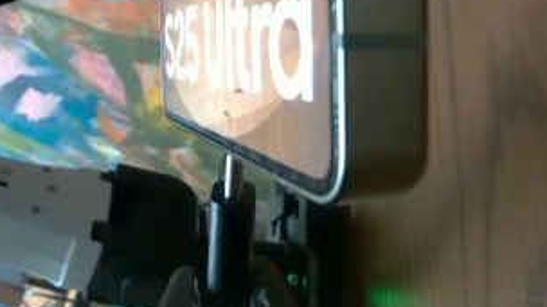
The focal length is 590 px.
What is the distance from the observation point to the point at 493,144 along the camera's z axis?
31.2cm

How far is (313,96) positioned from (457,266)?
0.927ft

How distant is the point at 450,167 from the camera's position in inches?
13.39

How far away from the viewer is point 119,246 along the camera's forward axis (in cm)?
35.1

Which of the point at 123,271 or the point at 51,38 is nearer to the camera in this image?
the point at 123,271

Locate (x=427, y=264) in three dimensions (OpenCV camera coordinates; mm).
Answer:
(83, 60, 340)

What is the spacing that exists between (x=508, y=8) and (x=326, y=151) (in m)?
0.306

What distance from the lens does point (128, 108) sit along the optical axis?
1.283m

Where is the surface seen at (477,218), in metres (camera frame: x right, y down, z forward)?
(0.101, 0.031, 0.310)

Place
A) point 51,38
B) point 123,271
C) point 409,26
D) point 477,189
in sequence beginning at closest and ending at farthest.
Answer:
point 409,26
point 477,189
point 123,271
point 51,38

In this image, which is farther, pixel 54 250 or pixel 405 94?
pixel 54 250

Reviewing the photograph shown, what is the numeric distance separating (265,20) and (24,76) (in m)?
1.265

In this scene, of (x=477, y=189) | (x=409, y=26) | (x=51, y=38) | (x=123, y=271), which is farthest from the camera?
(x=51, y=38)

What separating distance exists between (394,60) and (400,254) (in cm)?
33.0

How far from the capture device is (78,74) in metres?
1.191

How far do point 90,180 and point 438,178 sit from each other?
0.672 ft

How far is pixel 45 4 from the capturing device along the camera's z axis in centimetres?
102.2

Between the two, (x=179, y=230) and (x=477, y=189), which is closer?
(x=477, y=189)

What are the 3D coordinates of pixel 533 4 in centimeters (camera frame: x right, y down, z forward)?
(13.1, -7.7, 30.6)

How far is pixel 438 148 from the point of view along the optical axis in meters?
0.355

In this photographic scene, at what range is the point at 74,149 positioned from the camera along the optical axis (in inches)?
56.36

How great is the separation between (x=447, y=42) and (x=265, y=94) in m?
0.324

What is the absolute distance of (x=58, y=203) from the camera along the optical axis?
338 millimetres
